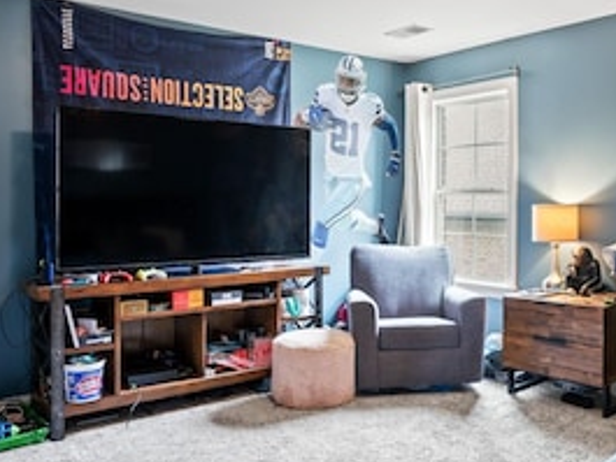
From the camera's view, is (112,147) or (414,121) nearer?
(112,147)

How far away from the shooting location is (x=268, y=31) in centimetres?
472

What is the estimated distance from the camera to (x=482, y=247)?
505 cm

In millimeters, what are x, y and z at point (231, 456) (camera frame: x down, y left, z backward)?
(1033, 321, -3382)

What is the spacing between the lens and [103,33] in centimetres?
432

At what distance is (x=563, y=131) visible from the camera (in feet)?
14.0

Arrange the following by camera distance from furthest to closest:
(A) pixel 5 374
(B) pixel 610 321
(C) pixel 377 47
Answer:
(C) pixel 377 47 → (A) pixel 5 374 → (B) pixel 610 321

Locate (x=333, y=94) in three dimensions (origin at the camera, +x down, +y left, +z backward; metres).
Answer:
(-1.06, -0.22, -5.19)

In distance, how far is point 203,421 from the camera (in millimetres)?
3919

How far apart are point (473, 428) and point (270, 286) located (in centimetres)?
159

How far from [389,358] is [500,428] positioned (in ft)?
2.80

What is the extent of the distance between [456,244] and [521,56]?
61.1 inches

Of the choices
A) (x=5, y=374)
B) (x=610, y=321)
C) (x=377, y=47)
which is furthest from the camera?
(x=377, y=47)

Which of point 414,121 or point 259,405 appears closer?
point 259,405

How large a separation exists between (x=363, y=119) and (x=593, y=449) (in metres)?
3.05

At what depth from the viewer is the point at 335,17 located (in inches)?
169

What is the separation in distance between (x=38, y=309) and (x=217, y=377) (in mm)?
1043

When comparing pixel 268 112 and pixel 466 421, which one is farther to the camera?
pixel 268 112

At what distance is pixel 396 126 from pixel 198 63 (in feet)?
5.50

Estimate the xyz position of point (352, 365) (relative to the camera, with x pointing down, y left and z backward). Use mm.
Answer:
(780, -286, -4092)

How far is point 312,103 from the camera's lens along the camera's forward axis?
5.12 m

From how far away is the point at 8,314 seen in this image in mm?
4195

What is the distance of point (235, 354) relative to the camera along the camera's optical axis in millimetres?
4472
